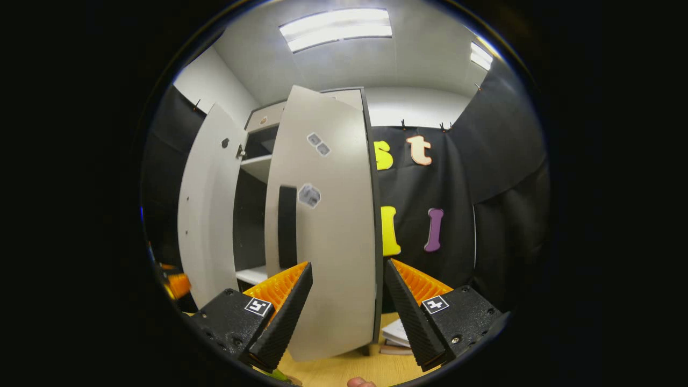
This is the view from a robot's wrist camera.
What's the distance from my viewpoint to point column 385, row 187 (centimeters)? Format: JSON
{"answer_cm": 91.6}
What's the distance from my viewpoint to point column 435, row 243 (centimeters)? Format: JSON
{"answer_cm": 82.9}
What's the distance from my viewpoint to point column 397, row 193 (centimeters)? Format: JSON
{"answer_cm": 89.4}
